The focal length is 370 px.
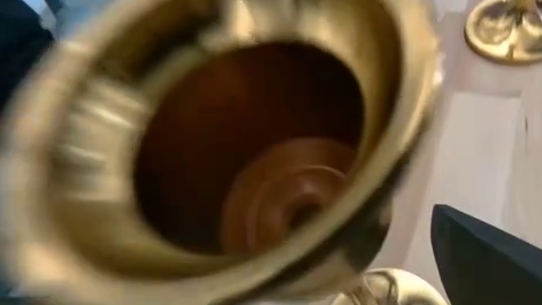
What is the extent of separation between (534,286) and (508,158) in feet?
0.564

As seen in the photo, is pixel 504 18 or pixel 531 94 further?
pixel 504 18

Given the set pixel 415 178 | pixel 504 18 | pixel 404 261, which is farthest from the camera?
pixel 504 18

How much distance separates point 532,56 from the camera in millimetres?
228

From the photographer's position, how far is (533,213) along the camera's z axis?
18.6 centimetres

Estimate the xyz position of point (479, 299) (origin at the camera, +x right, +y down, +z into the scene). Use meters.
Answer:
(0.047, 0.033, 0.079)

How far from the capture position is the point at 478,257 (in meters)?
0.079

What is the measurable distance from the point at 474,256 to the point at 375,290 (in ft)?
0.399

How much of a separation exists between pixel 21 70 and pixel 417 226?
2.327 feet

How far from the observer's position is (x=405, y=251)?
20.0cm

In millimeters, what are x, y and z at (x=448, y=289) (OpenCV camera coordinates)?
(46, 36, 92)

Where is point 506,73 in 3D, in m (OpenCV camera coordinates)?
(0.158, -0.053, 0.235)

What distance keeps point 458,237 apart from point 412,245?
4.77 inches

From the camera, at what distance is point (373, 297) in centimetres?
19.0

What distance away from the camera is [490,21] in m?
0.248

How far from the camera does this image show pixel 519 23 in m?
0.236

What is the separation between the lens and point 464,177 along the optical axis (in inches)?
8.23

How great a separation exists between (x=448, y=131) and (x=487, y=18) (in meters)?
0.094

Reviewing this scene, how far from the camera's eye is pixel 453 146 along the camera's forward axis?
0.221 m

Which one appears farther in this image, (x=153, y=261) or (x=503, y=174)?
(x=503, y=174)

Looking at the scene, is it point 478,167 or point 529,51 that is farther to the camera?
point 529,51

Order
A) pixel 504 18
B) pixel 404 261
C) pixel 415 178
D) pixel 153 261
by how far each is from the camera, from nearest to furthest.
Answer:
pixel 153 261
pixel 404 261
pixel 415 178
pixel 504 18
